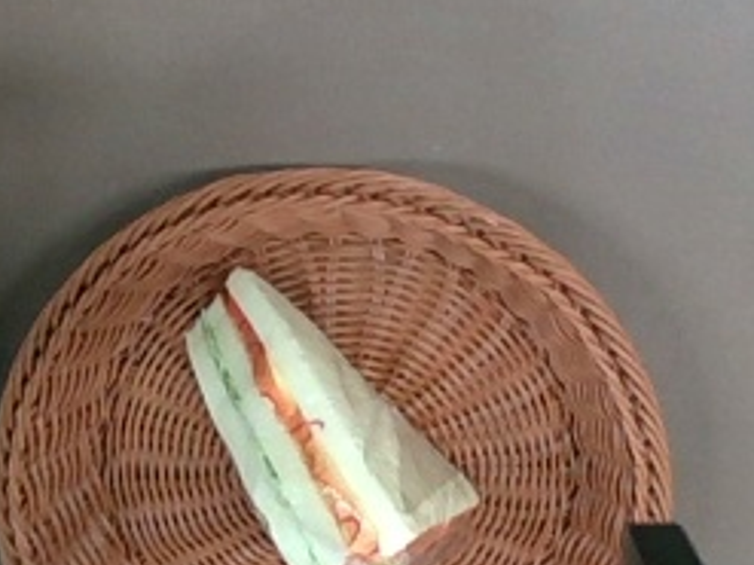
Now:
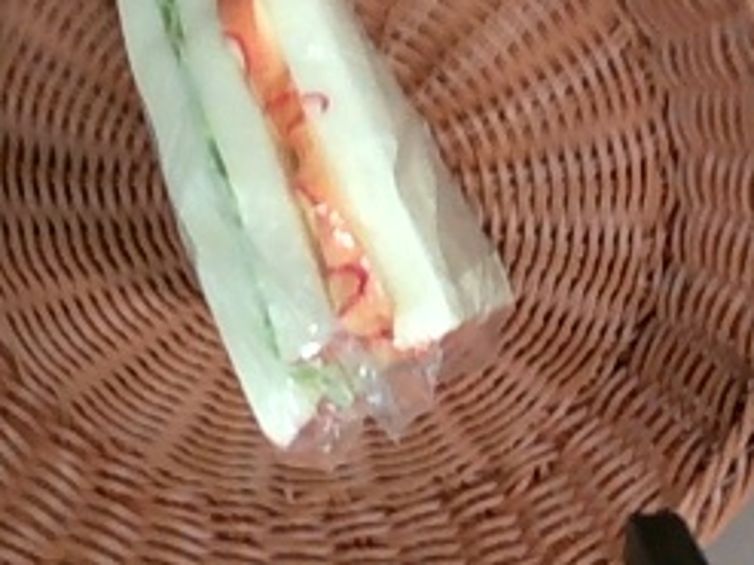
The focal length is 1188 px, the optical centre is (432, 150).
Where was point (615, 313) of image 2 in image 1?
[552, 492]
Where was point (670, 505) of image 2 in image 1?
out of view
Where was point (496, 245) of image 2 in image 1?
[460, 468]
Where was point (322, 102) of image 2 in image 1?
[319, 424]
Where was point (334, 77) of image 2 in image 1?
[324, 409]
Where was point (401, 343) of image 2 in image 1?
[385, 555]
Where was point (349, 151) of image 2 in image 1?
[338, 450]
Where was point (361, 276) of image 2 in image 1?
[356, 522]
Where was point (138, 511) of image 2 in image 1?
out of view
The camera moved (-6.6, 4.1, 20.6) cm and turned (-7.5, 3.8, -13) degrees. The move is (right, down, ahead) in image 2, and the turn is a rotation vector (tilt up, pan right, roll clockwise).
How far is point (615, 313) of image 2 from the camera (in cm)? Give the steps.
Same point in image 1: (552, 492)
Lens distortion: small
Without the rotation = (552, 492) rotated by (7.5, -3.8, 13) degrees = (411, 338)
Shift in x = 411 - 615 = -204 px
Pixels from centre = 411 - 432 = -21 px
Depth = (focal length × move right - pixels from centre × move ahead) / shift = (1188 × (-6.6) - (-21) × 20.6) / (-204) = (-7840.8 - (-432.6)) / (-204) = -7408.2 / (-204) = 36.3 cm
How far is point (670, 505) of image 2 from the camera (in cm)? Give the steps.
Same point in image 1: out of view, so can't triangulate
Depth by eye ≈ 33.6 cm
